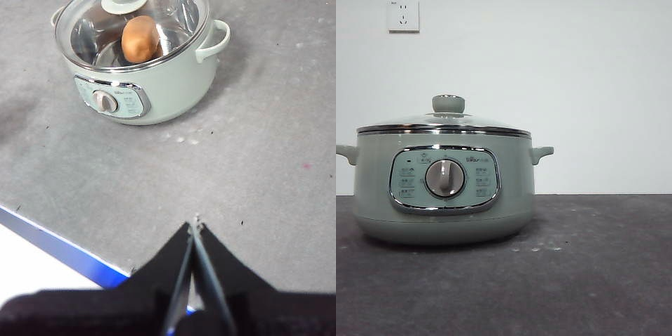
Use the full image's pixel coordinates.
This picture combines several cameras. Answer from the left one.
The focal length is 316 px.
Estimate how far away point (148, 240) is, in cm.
44.7
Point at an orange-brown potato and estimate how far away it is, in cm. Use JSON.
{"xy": [140, 38], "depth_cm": 51.5}
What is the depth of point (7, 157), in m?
0.548
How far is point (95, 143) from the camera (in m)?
0.543
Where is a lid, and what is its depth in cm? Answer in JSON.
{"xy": [166, 21], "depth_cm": 56.1}
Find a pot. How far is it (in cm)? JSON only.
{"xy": [143, 78], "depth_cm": 44.1}
